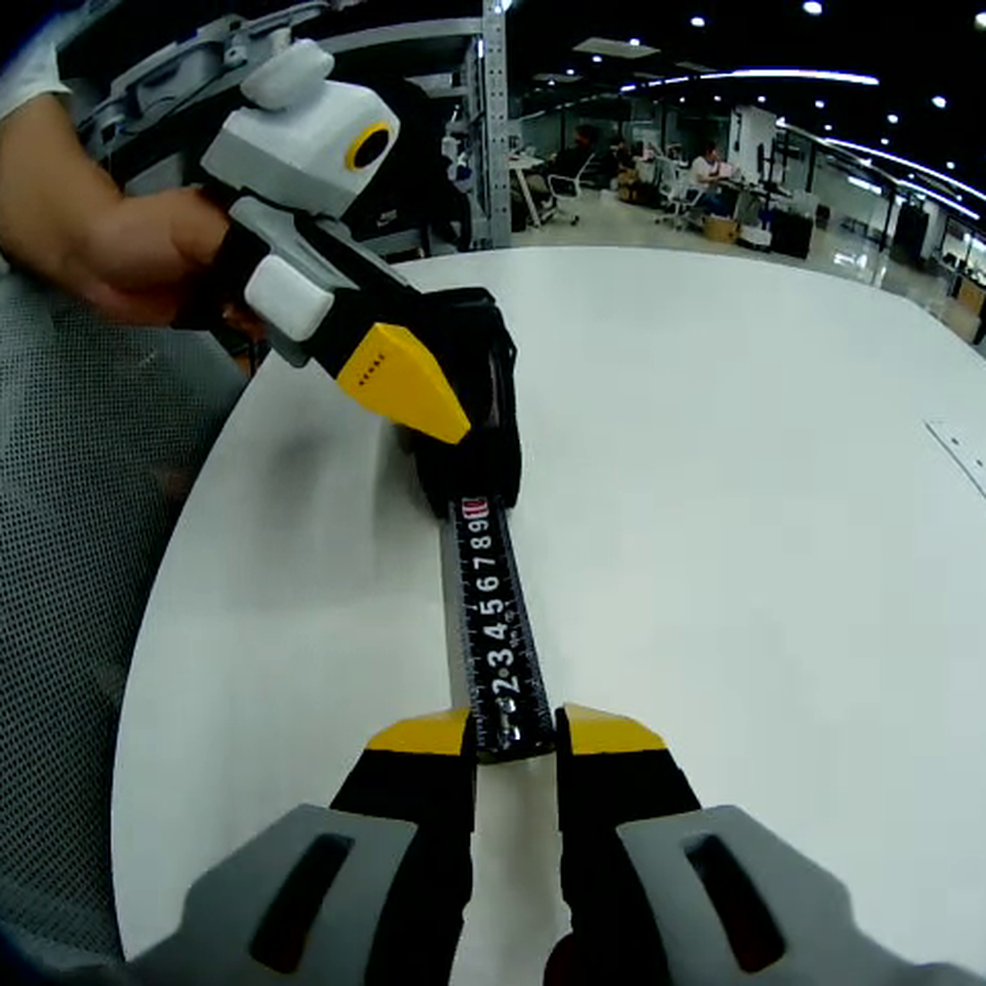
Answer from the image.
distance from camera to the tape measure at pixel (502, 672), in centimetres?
About 12.6 cm.
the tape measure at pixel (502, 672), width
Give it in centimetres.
About 2.2 cm, judging by the image.
